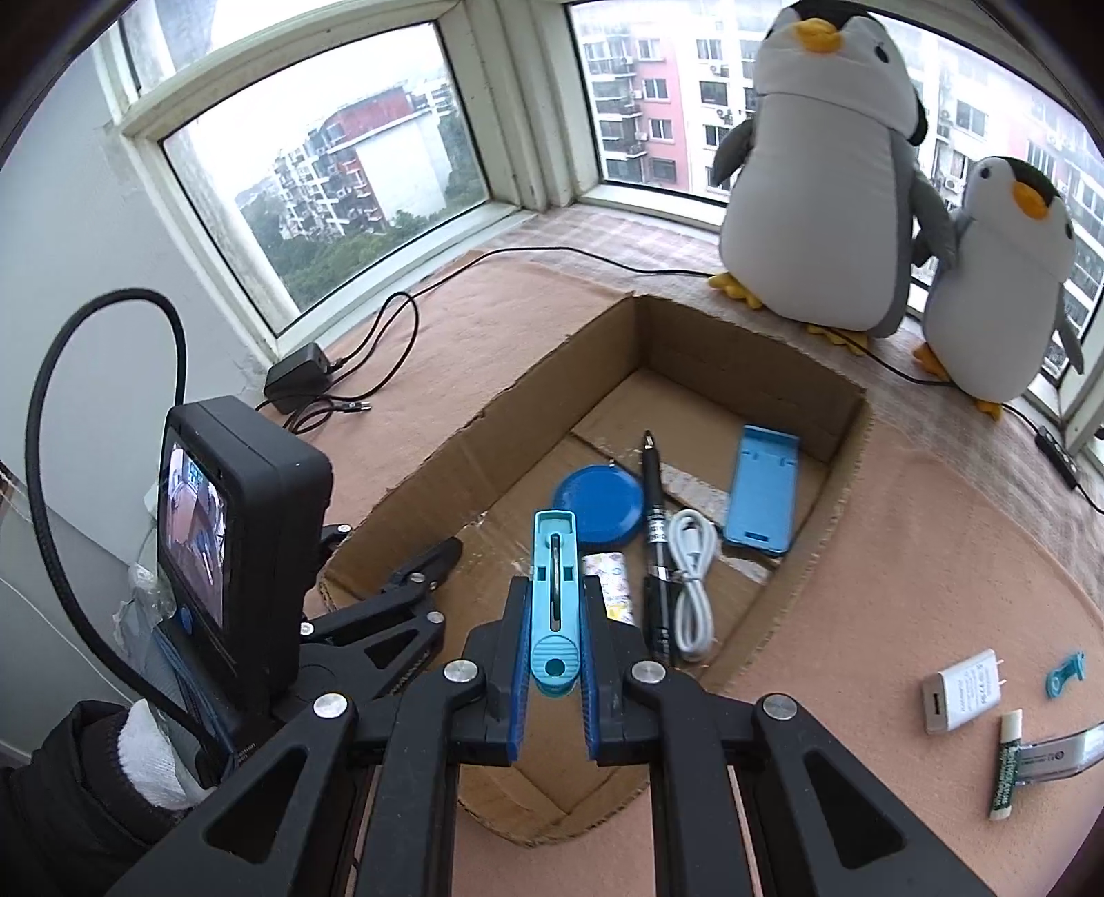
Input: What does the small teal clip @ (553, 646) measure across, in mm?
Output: 12
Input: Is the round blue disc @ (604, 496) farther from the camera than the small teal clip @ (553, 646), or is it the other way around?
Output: round blue disc
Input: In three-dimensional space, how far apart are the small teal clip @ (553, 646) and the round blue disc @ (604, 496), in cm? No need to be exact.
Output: 14
